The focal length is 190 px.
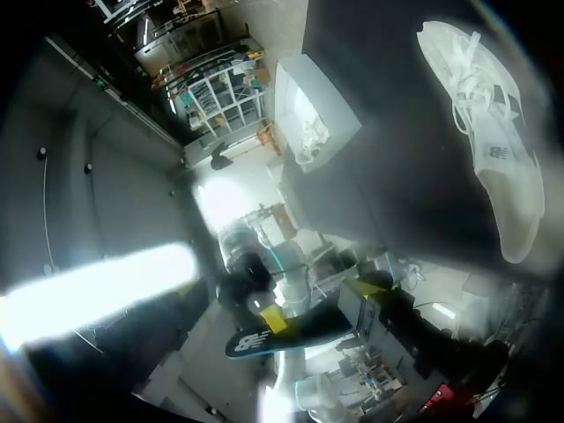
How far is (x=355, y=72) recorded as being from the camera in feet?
0.963

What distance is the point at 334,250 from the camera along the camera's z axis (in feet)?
14.455

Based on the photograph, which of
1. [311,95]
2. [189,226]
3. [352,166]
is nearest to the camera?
[311,95]

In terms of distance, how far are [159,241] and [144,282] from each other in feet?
5.301

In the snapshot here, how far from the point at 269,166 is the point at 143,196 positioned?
10.100 feet

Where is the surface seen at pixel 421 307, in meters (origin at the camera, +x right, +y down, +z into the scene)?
(1.707, 1.094, 1.463)

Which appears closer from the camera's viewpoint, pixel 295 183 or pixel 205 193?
pixel 295 183

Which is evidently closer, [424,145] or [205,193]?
[424,145]

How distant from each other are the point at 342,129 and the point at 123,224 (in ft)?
9.723

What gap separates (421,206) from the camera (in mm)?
319

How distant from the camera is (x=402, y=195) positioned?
1.224 ft

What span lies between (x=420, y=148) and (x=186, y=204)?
5.252m

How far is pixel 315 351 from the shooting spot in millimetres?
3798

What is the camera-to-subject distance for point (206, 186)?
15.772 feet

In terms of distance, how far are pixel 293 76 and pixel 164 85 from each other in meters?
3.086

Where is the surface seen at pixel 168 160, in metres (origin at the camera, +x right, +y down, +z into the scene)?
(-2.771, -1.368, 4.118)

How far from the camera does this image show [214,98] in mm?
3104

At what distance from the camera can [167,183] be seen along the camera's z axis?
3.922 meters

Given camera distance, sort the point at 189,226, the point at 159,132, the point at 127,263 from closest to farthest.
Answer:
the point at 127,263, the point at 159,132, the point at 189,226

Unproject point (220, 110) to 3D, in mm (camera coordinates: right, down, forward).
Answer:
(-1236, -2312, 3595)

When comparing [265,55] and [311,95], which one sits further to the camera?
[265,55]

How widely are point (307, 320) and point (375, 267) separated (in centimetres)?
184.7

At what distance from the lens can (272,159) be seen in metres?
4.752
